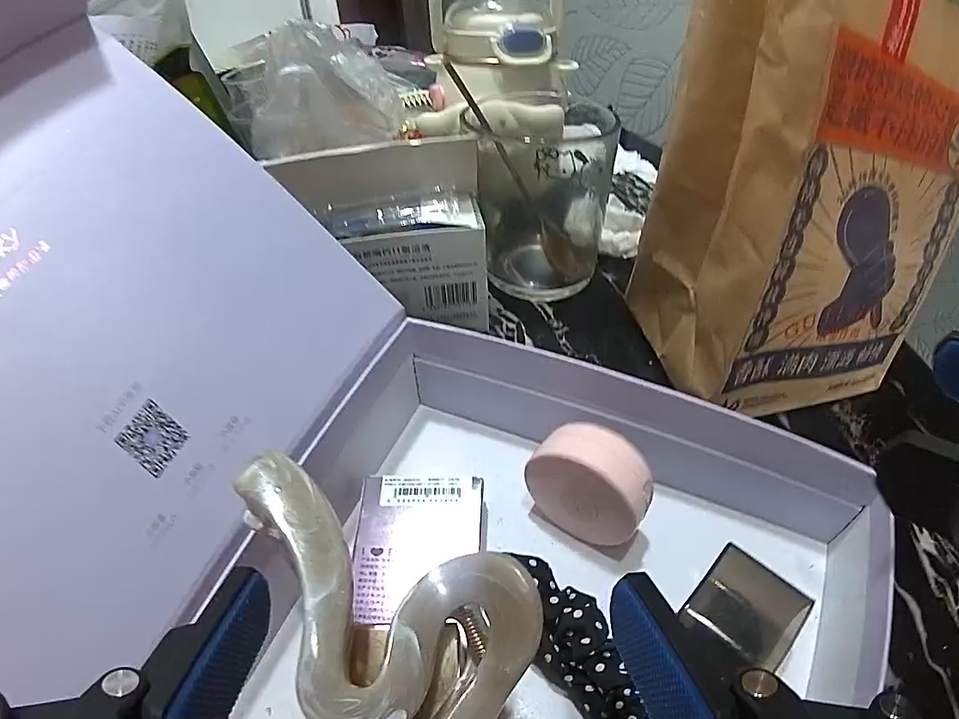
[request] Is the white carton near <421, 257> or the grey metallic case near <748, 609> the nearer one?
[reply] The grey metallic case.
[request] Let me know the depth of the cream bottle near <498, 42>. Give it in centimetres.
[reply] 26.1 centimetres.
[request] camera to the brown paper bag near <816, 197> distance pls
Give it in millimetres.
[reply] 140 millimetres.
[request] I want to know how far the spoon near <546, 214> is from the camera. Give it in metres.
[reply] 0.266 metres.
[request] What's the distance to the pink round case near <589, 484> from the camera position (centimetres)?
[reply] 18.4 centimetres.
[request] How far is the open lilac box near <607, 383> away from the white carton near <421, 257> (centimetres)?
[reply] 11.5 centimetres.
